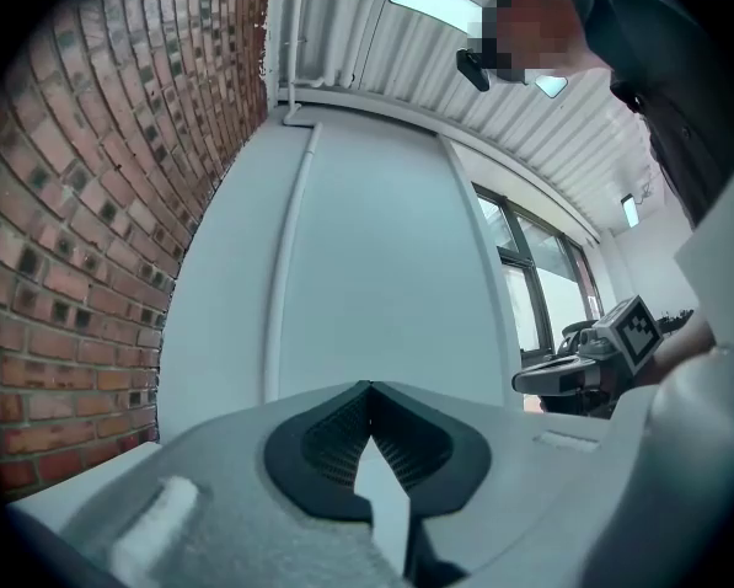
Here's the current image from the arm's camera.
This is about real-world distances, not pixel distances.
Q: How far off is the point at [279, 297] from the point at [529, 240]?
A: 2444 mm.
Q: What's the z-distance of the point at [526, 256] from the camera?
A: 1420 mm.
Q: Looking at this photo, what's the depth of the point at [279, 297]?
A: 535 mm.
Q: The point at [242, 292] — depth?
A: 530 mm.
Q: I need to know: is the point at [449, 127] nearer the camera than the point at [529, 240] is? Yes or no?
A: Yes.
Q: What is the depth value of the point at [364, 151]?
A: 903 mm.
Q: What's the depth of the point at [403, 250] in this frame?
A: 732 mm.
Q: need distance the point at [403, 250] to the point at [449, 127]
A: 1354 mm.
